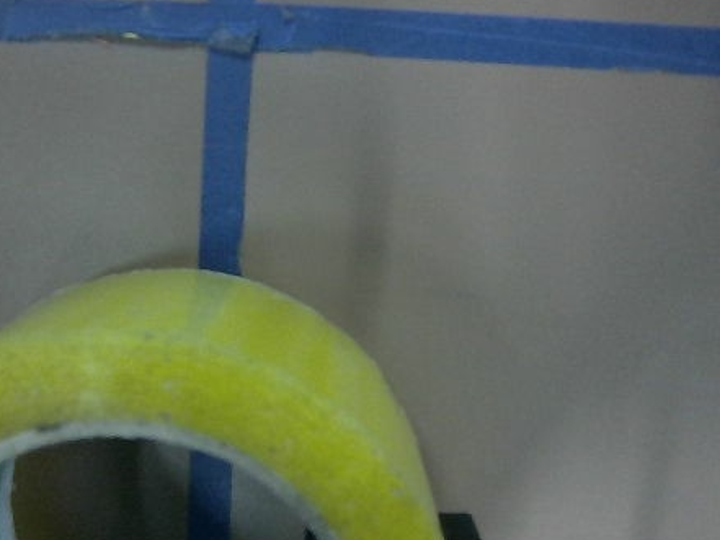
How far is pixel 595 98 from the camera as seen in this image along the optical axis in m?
0.164

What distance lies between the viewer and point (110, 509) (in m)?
0.177

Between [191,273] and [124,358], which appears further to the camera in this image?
[191,273]

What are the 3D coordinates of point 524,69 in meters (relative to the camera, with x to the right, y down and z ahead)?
(0.035, -0.043, 0.164)

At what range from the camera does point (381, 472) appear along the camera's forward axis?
11.7 cm

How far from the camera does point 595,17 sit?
6.39 inches

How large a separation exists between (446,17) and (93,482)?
0.435 feet

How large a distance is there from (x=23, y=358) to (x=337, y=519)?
0.053 meters

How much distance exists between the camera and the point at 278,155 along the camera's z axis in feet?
0.546

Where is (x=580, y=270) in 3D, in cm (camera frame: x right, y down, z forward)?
(4.8, 0.0, 16.9)

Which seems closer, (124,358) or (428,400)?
(124,358)

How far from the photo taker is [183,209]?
168 millimetres

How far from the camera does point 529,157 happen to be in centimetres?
16.6

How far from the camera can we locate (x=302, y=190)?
168mm

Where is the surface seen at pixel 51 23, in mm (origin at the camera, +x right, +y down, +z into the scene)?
(-67, -54, 164)

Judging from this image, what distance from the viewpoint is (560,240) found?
0.168 meters

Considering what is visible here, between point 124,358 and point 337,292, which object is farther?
point 337,292

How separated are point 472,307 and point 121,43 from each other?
3.79 inches

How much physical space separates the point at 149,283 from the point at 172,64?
0.051 meters

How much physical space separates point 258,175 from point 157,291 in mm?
42

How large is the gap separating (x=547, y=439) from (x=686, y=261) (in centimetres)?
5.0
